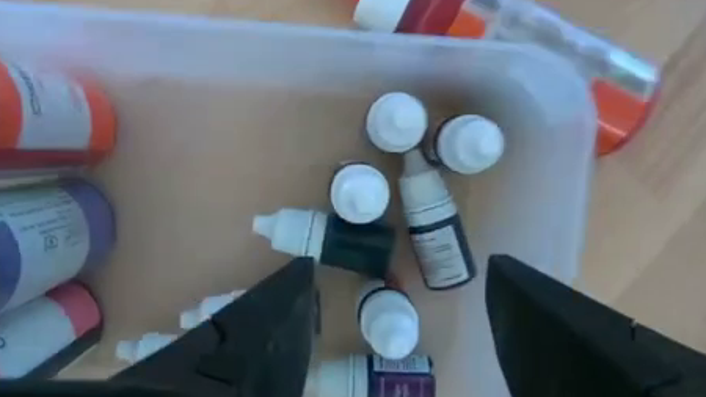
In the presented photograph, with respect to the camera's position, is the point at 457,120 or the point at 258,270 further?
the point at 258,270

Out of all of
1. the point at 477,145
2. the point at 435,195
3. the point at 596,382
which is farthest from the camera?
the point at 435,195

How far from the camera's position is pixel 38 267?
0.134 metres

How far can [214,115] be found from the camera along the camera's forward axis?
18.2 cm

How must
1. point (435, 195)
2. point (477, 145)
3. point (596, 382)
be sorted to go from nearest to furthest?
point (596, 382) → point (477, 145) → point (435, 195)

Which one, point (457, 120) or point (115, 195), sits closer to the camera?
point (457, 120)

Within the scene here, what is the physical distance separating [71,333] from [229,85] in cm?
9.9

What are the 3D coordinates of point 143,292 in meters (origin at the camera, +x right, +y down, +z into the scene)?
(-0.078, 0.035, 0.186)

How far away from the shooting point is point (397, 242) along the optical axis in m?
0.190

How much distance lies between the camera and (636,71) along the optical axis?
15.6cm

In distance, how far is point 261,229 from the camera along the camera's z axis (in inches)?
6.84

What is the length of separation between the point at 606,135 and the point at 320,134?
0.310 feet

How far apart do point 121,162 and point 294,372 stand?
12.7 centimetres

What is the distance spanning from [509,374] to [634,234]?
0.132 meters

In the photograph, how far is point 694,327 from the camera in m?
0.203

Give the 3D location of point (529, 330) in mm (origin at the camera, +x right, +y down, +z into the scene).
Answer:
(29, 22, 85)

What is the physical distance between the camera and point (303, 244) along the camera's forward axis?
169mm

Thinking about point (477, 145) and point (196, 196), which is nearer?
point (477, 145)

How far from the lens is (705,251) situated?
20.0 cm

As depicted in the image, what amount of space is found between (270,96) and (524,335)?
12.7cm

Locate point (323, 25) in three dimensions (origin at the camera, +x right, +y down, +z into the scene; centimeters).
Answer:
(-1.1, -6.2, 18.1)

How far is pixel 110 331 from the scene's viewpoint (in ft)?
0.612

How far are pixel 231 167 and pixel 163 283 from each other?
50 mm
